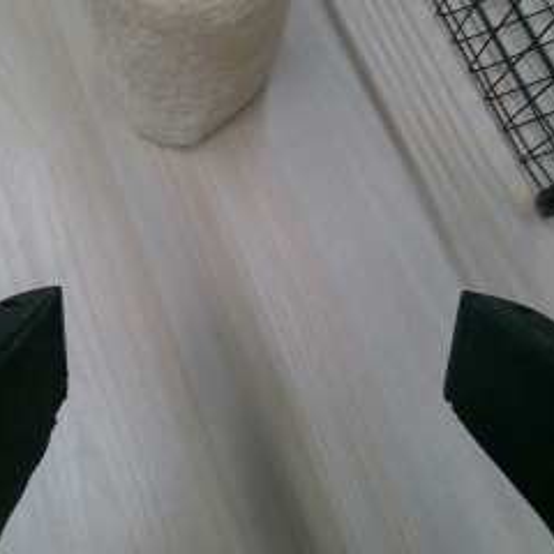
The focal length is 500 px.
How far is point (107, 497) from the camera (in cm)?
16.0
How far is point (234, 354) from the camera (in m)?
0.17
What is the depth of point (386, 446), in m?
0.16
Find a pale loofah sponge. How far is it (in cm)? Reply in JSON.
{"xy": [188, 51], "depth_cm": 13.5}
